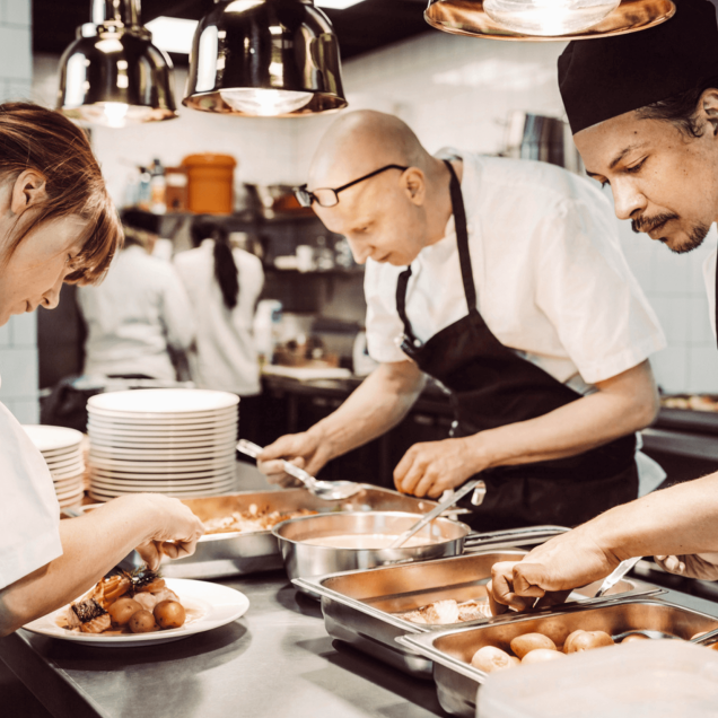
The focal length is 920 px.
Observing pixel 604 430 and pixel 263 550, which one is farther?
pixel 604 430

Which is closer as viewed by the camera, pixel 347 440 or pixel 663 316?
pixel 347 440

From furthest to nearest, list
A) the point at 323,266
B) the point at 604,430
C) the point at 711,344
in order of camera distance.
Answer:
1. the point at 323,266
2. the point at 711,344
3. the point at 604,430

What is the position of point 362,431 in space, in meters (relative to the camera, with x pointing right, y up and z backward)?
(0.01, -0.21, -2.64)

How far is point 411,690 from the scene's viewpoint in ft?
3.97

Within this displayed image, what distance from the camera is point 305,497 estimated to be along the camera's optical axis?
2180 mm

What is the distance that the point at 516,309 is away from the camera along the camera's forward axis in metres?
2.26

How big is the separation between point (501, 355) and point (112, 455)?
3.31 ft

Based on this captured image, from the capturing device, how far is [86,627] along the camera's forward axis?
4.55 feet

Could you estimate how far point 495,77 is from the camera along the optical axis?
5.70m

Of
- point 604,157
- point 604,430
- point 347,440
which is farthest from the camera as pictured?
point 347,440

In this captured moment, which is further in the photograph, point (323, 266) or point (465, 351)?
point (323, 266)

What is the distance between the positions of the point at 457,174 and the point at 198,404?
0.90 m

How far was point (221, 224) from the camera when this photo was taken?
7.31 meters

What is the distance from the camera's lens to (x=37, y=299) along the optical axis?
4.96ft

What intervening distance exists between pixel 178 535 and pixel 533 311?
1135mm

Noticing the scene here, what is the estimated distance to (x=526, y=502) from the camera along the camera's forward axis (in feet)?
7.40

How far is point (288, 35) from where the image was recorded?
1734mm

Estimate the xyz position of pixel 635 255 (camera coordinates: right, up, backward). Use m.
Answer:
(1.42, 0.53, -4.76)

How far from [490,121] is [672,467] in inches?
116

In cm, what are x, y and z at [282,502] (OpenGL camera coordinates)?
(-18, -34, -216)

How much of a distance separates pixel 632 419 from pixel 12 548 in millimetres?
1450

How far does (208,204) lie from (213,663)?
5995mm
